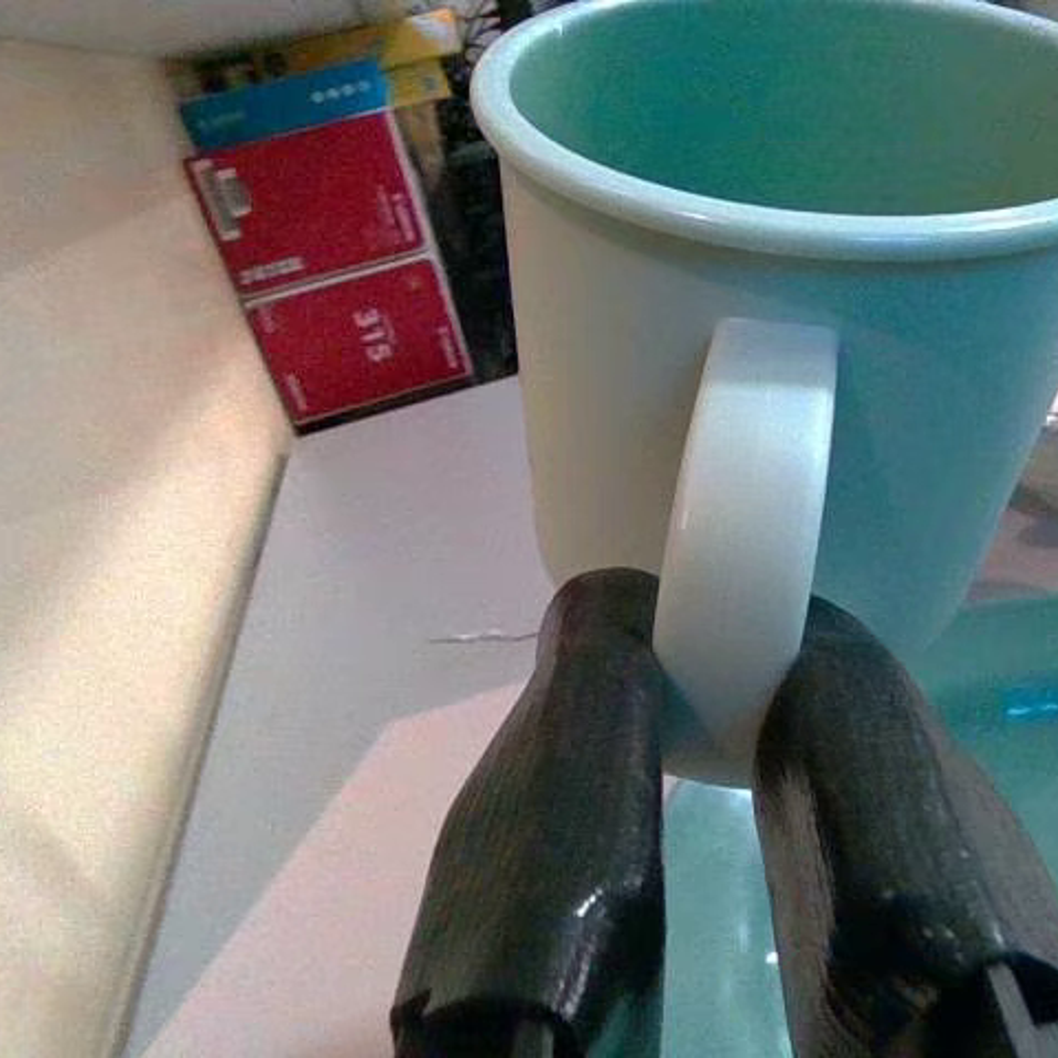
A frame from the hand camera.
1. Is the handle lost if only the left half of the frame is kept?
yes
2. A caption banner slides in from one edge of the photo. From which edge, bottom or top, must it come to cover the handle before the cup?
bottom
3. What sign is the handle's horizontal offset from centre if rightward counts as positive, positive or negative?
positive
